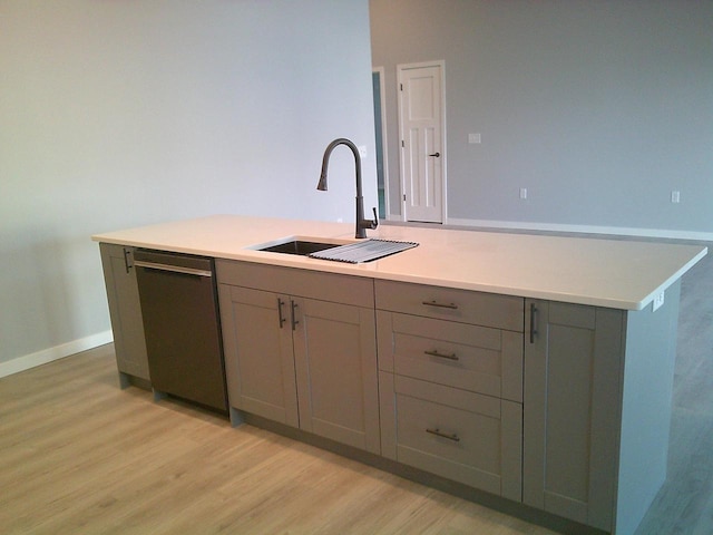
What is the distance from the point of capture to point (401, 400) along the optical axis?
2273 millimetres

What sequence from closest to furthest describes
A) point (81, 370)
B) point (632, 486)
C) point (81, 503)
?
point (632, 486), point (81, 503), point (81, 370)

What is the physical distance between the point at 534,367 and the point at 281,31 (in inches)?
164

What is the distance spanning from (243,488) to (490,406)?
1036 millimetres

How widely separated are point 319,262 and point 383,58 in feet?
21.4

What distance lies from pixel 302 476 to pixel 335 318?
661mm

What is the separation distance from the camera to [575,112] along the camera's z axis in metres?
7.04

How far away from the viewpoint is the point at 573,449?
6.20ft

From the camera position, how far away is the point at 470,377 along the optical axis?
207 cm

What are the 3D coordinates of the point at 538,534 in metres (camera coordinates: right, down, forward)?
(0.60, 0.88, 2.04)

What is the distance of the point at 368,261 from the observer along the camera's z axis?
2344 millimetres

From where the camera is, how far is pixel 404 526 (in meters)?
2.11

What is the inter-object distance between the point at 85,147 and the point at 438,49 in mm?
5161

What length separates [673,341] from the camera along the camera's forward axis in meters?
2.19

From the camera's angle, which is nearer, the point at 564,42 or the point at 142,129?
the point at 142,129

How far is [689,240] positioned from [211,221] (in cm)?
541

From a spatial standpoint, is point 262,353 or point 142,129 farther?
point 142,129

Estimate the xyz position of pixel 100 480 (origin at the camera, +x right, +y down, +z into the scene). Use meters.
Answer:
(-1.04, 0.87, 2.50)

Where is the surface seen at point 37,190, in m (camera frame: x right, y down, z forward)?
(-1.93, -0.47, 3.71)

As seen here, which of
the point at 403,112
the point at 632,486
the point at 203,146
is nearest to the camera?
the point at 632,486

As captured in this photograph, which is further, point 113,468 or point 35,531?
point 113,468

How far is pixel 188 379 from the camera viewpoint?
9.86 ft

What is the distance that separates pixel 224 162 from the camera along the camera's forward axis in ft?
15.9
